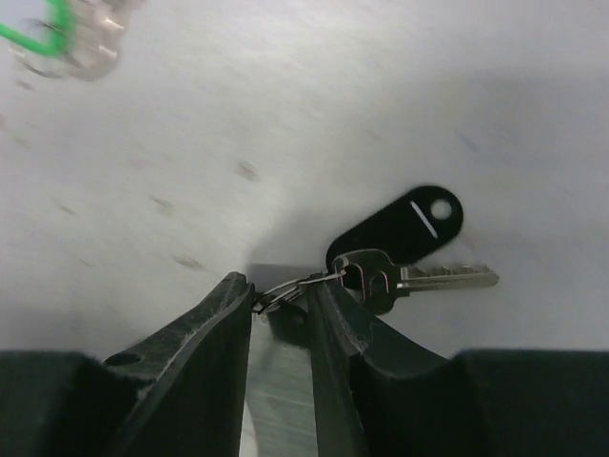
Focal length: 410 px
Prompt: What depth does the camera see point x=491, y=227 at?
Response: 5.2in, roughly.

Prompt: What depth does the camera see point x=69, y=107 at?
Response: 5.9in, roughly.

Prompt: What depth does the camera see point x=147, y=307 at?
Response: 6.7in, roughly.

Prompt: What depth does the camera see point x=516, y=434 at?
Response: 1.2in, roughly.

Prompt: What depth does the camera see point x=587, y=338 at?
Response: 5.4in, roughly.

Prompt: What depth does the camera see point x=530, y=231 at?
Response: 5.1in, roughly.

